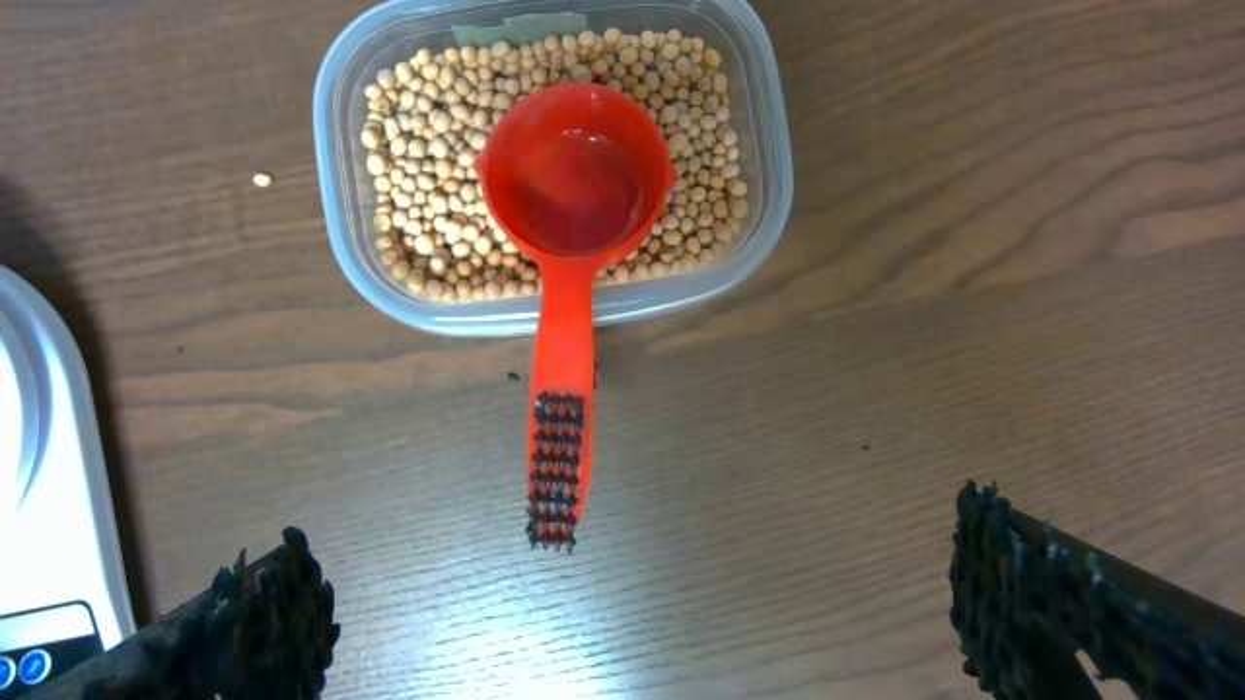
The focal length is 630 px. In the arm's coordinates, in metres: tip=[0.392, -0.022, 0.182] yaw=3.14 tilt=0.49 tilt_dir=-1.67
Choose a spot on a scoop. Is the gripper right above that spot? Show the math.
Scoop: at (576, 174)
Going straight down, the gripper lands at: (596, 450)
Error right in the image ~ -0.009 m
Error up in the image ~ 0.104 m
Image right, in the arm's axes = (cos(yaw), sin(yaw)) = (cos(3.14), sin(3.14)) = (-1.000, 0.002)
Image up, in the arm's axes = (-sin(yaw), cos(yaw)) = (-0.002, -1.000)
Move = error right * image right + error up * image up = -0.009 * (-1.000, 0.002) + 0.104 * (-0.002, -1.000) = (0.009, -0.104) m
Target = tip + move = (0.392, -0.022) + (0.009, -0.104) = (0.401, -0.126) m
Length of the move = sqrt(0.009**2 + (-0.104)**2) = 0.104 m
Lined up (within 0.02 m)? 0.104 >= 0.02, so no
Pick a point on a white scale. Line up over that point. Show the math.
White scale: at (63, 566)
Going straight down, the gripper lands at: (596, 450)
Error right in the image ~ -0.218 m
Error up in the image ~ -0.046 m
Image right, in the arm's axes = (cos(yaw), sin(yaw)) = (cos(3.14), sin(3.14)) = (-1.000, 0.002)
Image up, in the arm's axes = (-sin(yaw), cos(yaw)) = (-0.002, -1.000)
Move = error right * image right + error up * image up = -0.218 * (-1.000, 0.002) + (-0.046) * (-0.002, -1.000) = (0.218, 0.046) m
Target = tip + move = (0.392, -0.022) + (0.218, 0.046) = (0.610, 0.024) m
Length of the move = sqrt(0.218**2 + 0.046**2) = 0.223 m
Lined up already (within 0.02 m)? 0.223 >= 0.02, so no
